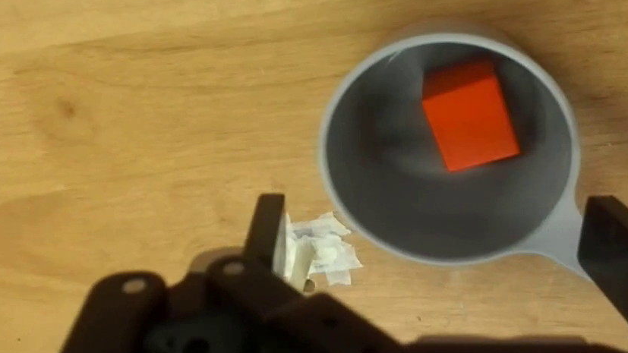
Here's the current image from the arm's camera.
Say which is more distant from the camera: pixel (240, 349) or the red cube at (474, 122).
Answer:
The red cube at (474, 122)
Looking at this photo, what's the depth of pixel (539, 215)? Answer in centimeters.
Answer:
Approx. 19.1 centimeters
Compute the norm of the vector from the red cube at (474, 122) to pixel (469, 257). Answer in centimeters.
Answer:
Approx. 4.9 centimeters
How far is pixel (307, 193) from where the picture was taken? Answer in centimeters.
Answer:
Approx. 27.5 centimeters
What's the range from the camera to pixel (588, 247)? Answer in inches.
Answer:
Approx. 6.1 inches
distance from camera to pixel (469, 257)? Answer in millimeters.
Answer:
Approx. 202 millimeters
